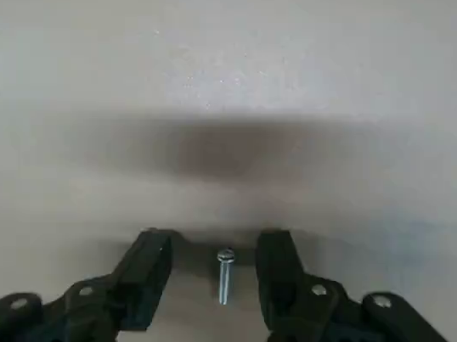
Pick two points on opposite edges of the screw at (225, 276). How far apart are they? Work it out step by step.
True size ≈ 2.9 cm
Endpoints: (225, 249), (225, 304)
Size in pixels = 304 − 249 = 55 px
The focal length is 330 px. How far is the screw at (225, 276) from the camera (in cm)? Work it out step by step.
Distance = focal length × true size ÷ size in pixels = 330 × 2.9 ÷ 55 = 17.4 cm
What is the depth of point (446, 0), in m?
0.148
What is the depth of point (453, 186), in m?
0.156
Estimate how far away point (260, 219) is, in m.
0.160
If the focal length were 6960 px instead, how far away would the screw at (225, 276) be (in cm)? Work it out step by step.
Distance = focal length × true size ÷ size in pixels = 6960 × 2.9 ÷ 55 = 367.0 cm
